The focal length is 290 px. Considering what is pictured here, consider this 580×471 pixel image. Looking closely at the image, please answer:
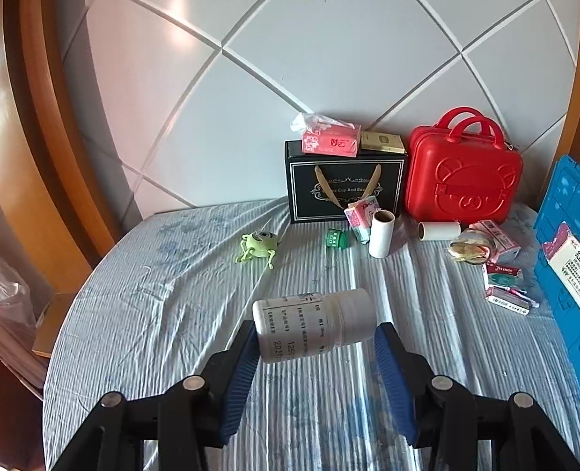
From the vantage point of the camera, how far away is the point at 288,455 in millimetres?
324

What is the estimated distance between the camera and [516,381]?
34.0 cm

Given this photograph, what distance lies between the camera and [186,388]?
0.245 ft

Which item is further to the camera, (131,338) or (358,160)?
(358,160)

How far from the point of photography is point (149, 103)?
24.77 inches

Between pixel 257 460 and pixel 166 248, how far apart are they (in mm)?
550

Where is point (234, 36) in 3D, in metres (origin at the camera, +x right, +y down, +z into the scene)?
(-0.138, -0.462, 0.543)

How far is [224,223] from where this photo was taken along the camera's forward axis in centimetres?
75.4

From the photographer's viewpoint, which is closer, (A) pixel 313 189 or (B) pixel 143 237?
(A) pixel 313 189

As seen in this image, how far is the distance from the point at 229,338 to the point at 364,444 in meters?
0.293

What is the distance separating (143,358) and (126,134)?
1.911ft

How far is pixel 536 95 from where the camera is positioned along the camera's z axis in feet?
1.855

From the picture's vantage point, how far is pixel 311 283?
0.573m

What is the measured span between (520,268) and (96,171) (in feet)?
3.997

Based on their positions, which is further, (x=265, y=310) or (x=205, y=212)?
(x=205, y=212)

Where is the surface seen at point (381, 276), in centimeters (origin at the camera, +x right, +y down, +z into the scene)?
(18.8, 8.3, 56.9)

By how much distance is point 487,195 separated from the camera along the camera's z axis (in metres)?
0.573

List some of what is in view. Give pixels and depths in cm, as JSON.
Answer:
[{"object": "green toy", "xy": [260, 245], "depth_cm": 60.6}, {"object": "black gift box", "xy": [344, 186], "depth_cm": 65.6}, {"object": "round packet", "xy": [470, 247], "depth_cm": 55.2}, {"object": "red bear case", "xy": [466, 182], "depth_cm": 56.2}, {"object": "striped bed sheet", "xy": [175, 313], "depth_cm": 54.1}, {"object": "white pill bottle", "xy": [311, 322], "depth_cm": 10.9}]
